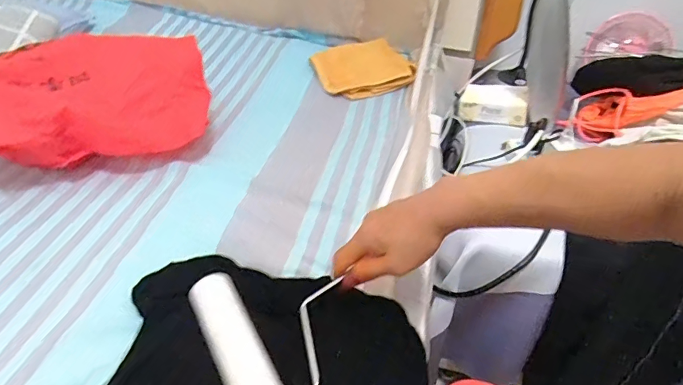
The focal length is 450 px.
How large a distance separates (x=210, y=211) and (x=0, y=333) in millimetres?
254

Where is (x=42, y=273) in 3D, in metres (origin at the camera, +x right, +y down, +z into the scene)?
(-0.351, 0.095, 0.529)

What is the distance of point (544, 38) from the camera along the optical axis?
0.964 meters

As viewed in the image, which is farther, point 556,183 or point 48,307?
point 48,307

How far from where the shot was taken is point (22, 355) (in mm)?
441

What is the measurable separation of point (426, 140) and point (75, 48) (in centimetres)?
58.9

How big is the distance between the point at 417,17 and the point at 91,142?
0.734 metres

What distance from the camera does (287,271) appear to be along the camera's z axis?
0.520 meters

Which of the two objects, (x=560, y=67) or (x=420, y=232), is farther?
(x=560, y=67)

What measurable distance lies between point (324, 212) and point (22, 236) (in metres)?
0.379

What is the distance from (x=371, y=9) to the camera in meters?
1.024

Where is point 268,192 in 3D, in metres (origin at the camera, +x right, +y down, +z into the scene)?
(-0.104, 0.000, 0.644)

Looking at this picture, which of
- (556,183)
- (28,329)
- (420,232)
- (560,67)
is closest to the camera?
(556,183)

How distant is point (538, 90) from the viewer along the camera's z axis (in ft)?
3.634

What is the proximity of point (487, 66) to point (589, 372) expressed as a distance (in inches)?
28.22

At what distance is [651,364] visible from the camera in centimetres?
68.4

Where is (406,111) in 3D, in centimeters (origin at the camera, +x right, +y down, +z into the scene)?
(12.6, -15.9, 88.1)

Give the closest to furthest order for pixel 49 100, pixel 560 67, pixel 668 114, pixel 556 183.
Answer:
pixel 556 183 < pixel 49 100 < pixel 668 114 < pixel 560 67

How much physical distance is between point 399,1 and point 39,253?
2.750 ft

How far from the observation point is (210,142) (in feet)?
2.573

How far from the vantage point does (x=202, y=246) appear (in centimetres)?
54.9

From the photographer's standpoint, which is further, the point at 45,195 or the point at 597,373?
the point at 597,373

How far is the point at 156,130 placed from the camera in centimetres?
65.3
